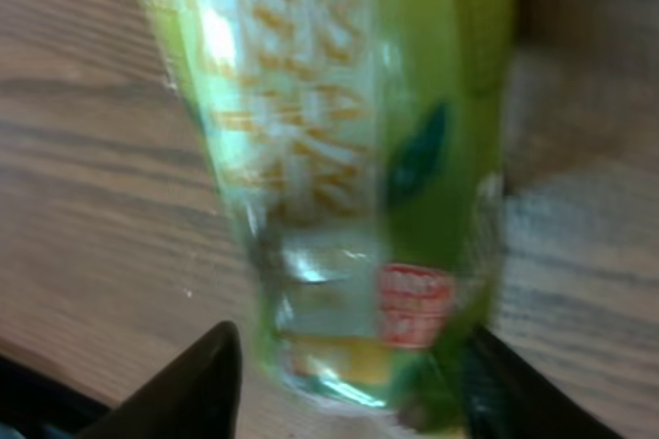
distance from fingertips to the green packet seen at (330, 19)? approx. 0.064 metres
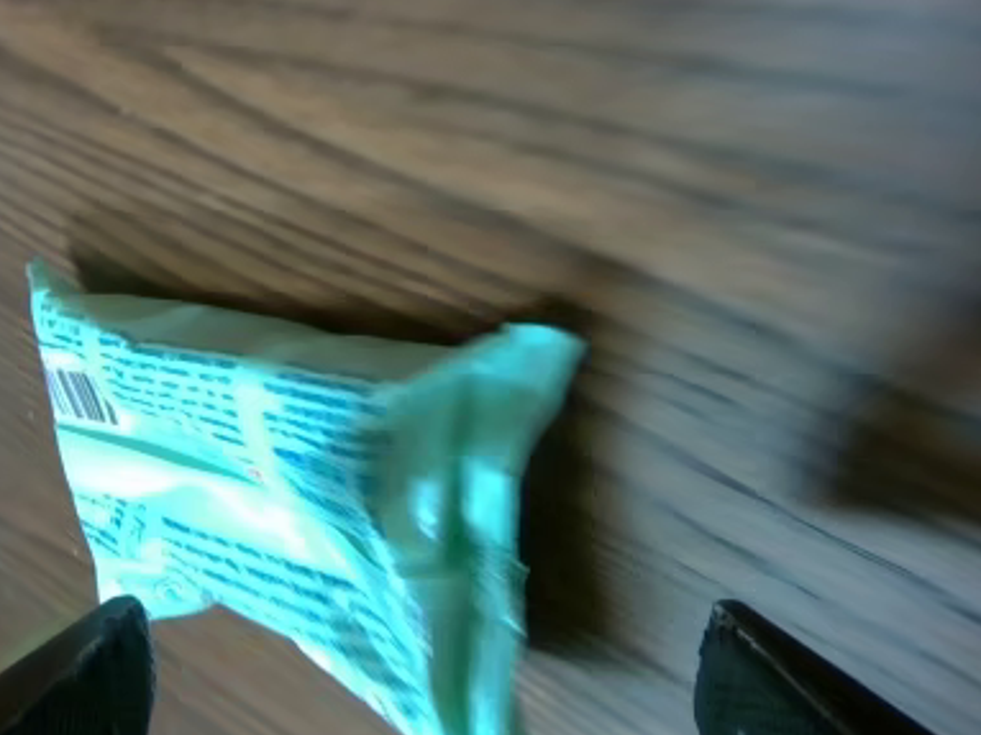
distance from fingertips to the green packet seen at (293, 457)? approx. 0.040 metres
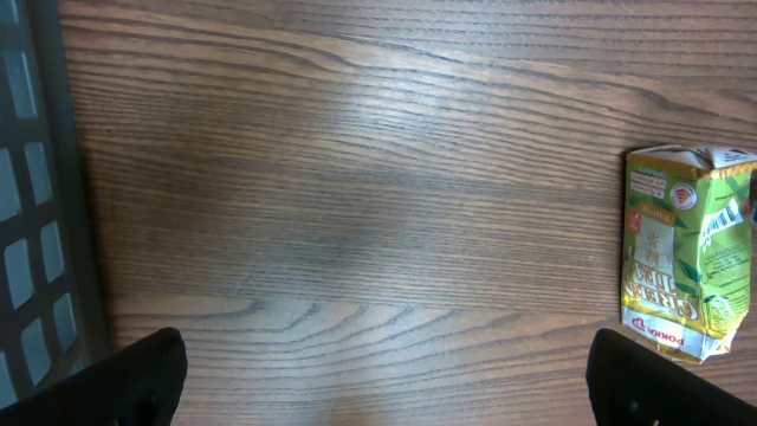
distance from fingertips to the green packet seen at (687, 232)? approx. 0.226 metres
